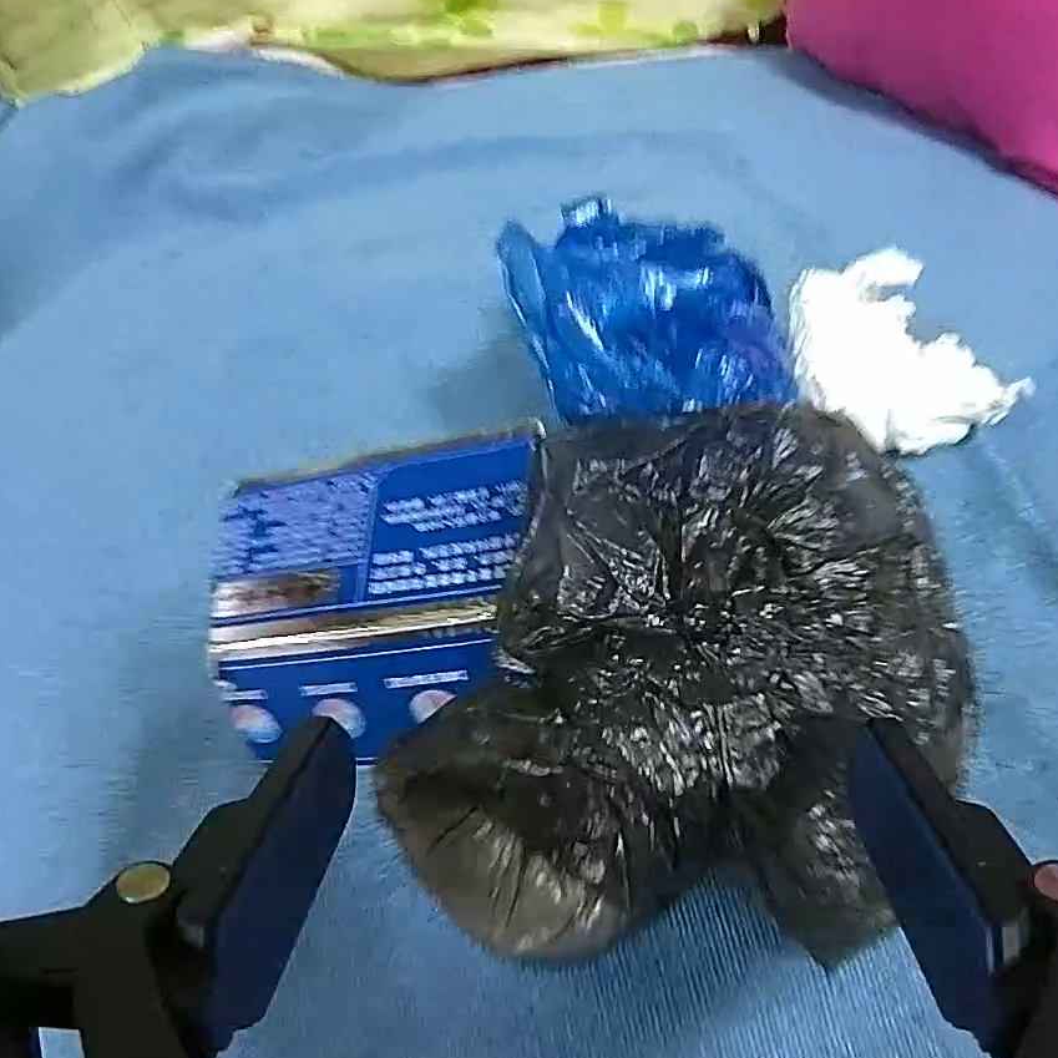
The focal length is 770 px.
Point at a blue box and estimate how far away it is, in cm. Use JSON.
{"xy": [360, 570], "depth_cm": 16.9}
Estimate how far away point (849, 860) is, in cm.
11.7
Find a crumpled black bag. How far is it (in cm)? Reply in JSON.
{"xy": [698, 617], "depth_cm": 13.3}
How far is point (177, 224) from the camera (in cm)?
38.3
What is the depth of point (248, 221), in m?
0.375
